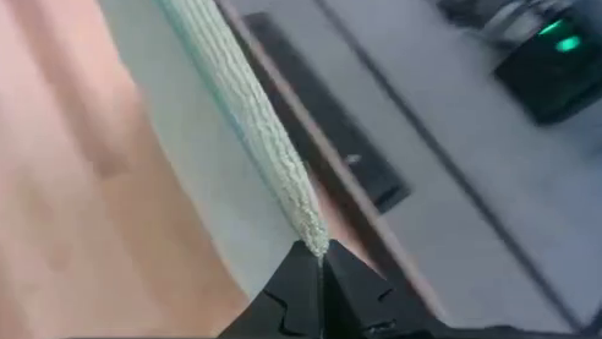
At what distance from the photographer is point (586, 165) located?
2541 millimetres

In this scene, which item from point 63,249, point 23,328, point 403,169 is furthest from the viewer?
point 403,169

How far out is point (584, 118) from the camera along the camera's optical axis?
2.774m

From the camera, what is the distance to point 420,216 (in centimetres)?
175.9

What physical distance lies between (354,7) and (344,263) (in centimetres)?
255.0

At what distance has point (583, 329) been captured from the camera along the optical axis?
1.815 meters

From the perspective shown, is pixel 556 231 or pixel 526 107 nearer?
pixel 556 231

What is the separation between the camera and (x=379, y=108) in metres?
2.041

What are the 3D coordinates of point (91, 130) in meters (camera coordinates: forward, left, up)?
(0.385, 0.212, 0.040)

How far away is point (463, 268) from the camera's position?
5.590 feet

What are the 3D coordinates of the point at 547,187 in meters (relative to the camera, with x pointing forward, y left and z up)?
(2.257, -1.342, -0.103)

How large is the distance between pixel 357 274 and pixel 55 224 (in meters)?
0.334

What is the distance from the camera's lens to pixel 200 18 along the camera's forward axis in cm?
13.7

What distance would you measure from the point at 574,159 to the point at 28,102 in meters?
2.876

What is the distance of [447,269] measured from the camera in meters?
1.664

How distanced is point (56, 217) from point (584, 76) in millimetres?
2731

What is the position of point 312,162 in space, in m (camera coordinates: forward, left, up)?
(0.469, -0.013, 0.008)

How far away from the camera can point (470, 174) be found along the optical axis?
2.050 m

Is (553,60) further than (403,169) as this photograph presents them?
Yes

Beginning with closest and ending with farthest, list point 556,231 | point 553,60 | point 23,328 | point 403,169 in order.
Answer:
point 23,328, point 403,169, point 556,231, point 553,60

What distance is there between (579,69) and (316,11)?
1499 millimetres

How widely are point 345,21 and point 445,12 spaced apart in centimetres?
90.5

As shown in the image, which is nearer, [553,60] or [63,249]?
[63,249]
